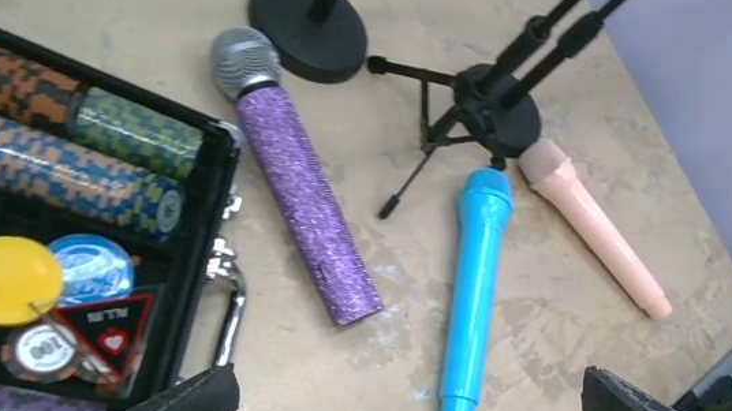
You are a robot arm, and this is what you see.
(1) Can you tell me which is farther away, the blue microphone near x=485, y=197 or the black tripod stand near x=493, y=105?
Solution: black tripod stand
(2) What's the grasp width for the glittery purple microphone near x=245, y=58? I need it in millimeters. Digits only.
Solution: 41
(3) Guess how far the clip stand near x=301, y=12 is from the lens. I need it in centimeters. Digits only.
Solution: 50.6
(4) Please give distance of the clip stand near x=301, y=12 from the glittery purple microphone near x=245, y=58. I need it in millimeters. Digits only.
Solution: 111
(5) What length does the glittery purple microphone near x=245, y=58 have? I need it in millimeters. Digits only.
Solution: 231
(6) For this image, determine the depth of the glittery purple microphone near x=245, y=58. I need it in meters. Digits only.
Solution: 0.423
